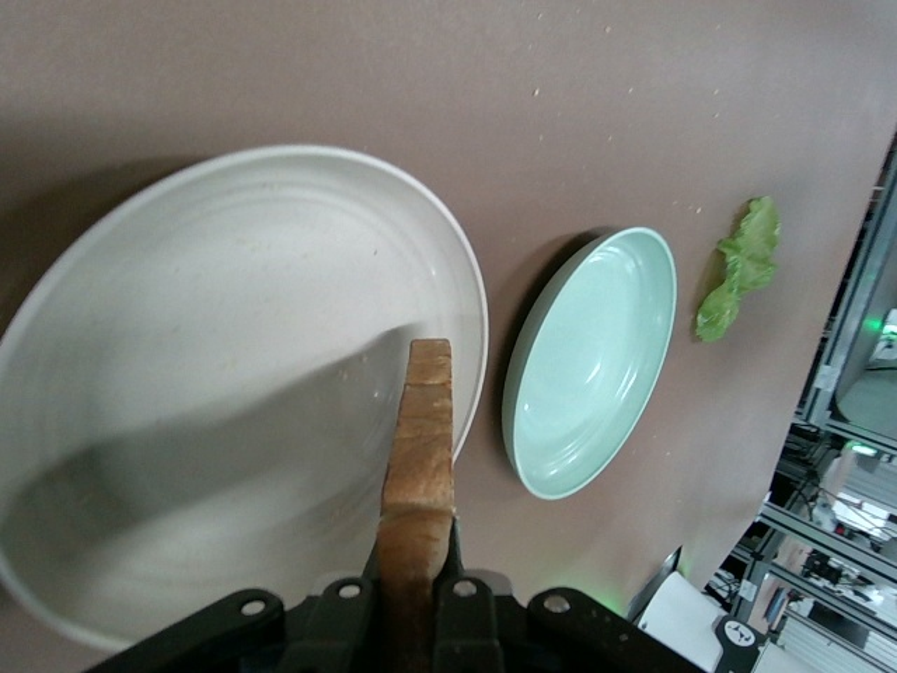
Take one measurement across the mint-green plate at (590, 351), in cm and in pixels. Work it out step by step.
Actual span ≈ 19.8 cm
Edge pixels: (531, 490), (643, 228)
Span in the image = √((643 - 531)² + (490 - 228)²) = 285 px
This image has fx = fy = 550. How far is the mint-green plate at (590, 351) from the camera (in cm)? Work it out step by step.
Depth = focal length × actual span / span in the image = 550 × 19.8 / 285 = 38.2 cm
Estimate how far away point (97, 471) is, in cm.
17.7
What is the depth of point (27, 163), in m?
0.150
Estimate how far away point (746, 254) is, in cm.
59.0
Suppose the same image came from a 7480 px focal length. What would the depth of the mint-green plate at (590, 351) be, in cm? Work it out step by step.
Depth = focal length × actual span / span in the image = 7480 × 19.8 / 285 = 519.7 cm
